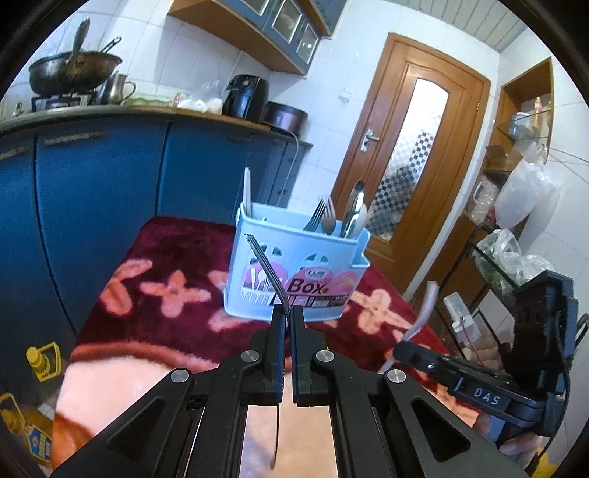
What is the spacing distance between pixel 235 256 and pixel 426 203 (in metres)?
1.571

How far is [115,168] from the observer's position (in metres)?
0.405

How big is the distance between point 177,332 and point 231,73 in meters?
1.526

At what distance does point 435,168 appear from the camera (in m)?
1.277

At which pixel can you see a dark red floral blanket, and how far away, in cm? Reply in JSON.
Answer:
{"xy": [177, 265], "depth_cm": 34.2}

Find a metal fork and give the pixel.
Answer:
(267, 272)

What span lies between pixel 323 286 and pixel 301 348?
21.7cm

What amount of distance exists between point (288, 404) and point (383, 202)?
1.576 m

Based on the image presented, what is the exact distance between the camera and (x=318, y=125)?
1482 mm

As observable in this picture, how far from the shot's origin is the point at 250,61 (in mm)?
1143

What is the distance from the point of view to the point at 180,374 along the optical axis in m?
0.064

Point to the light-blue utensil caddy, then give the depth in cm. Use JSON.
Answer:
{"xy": [295, 272], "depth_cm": 27.6}

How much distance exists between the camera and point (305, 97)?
4.681 ft

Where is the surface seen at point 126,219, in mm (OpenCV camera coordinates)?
(-456, -90, 513)

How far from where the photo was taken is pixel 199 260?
14.74 inches

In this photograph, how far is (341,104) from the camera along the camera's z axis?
53.63 inches

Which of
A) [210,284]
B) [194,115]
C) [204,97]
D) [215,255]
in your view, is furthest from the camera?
[204,97]

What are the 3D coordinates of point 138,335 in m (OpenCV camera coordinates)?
(-0.167, 0.093, 0.199)

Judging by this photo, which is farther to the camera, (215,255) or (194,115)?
(194,115)

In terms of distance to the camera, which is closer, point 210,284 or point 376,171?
point 210,284
